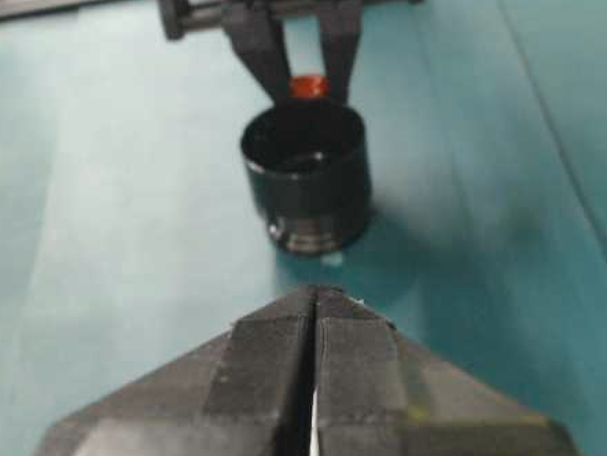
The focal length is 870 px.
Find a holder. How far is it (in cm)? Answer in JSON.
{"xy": [308, 177], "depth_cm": 45.6}
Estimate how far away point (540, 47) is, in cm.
64.5
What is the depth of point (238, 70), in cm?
67.8
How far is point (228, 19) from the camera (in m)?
0.457
